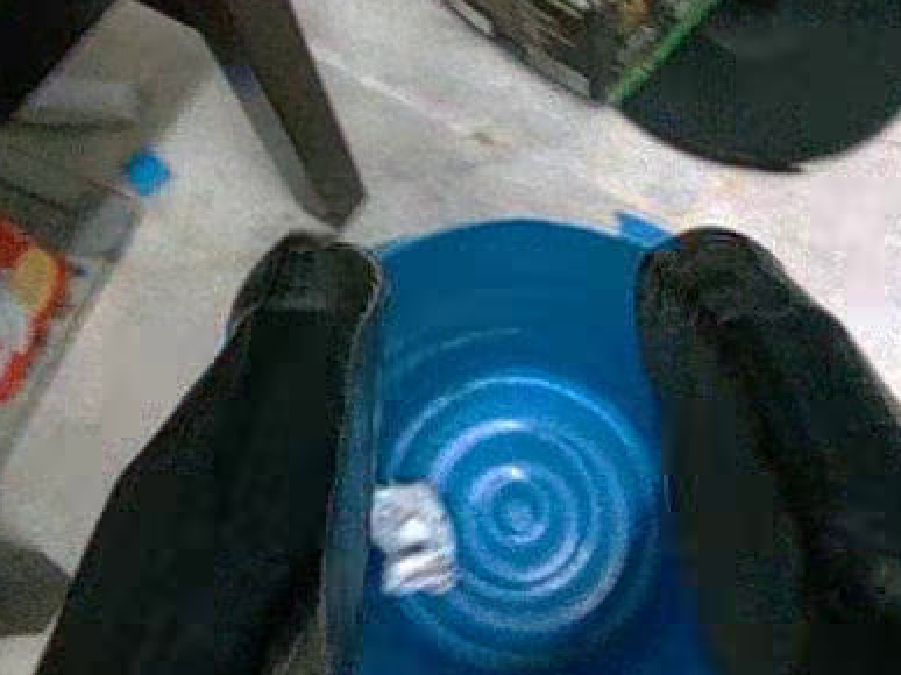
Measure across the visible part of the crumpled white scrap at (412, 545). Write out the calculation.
True span: about 6.6 cm
Edges: (409, 485), (415, 592)
Span in the image = sqrt((415 - 409)^2 + (592 - 485)^2) = 107 px
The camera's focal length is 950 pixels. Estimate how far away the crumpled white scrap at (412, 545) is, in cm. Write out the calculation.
Depth = focal length * true span / span in the image = 950 * 6.6 / 107 = 58.6 cm
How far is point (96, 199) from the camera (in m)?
0.742
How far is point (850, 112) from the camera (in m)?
0.708
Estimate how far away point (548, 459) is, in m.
0.650
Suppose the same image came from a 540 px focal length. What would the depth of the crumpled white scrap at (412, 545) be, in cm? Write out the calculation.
Depth = focal length * true span / span in the image = 540 * 6.6 / 107 = 33.3 cm
